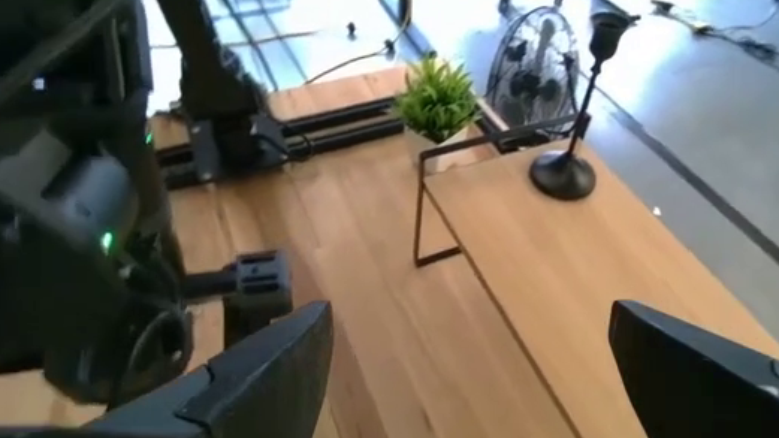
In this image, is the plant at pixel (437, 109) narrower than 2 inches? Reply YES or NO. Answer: NO
